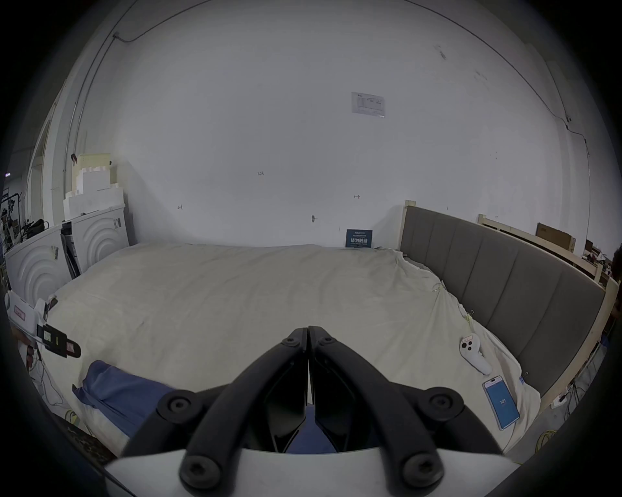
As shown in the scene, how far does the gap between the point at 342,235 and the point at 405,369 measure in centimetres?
93.4

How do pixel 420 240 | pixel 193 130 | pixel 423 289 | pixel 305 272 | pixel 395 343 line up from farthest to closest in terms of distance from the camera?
pixel 193 130
pixel 420 240
pixel 305 272
pixel 423 289
pixel 395 343

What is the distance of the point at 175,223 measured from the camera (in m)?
1.143

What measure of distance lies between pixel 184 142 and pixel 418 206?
1.713m

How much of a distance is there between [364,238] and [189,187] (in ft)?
4.193

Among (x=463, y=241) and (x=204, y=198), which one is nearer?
(x=463, y=241)

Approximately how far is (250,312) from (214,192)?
0.926 metres

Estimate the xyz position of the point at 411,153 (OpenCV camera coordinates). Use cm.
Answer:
(67.2, -64.0, 100.6)

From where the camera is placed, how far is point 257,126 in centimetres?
95.8

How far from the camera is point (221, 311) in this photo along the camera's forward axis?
1.668ft

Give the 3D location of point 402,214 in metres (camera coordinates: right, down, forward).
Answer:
(0.618, -0.233, 1.138)

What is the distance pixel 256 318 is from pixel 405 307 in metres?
0.472

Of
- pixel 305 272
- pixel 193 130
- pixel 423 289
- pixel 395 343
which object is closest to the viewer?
pixel 395 343

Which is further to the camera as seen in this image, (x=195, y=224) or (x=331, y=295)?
(x=195, y=224)

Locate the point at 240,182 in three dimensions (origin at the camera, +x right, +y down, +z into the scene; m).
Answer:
(-0.452, -0.424, 1.071)

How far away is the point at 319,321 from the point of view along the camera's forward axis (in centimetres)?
50.1

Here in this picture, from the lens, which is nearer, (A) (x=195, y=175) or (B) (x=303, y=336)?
(B) (x=303, y=336)

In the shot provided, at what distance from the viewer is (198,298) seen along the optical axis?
55.0 cm

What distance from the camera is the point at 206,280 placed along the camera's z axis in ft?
2.204

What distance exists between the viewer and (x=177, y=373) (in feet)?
0.908

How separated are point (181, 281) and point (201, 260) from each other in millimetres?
228

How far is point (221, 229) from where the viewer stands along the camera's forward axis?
1163 mm

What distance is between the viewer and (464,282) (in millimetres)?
508
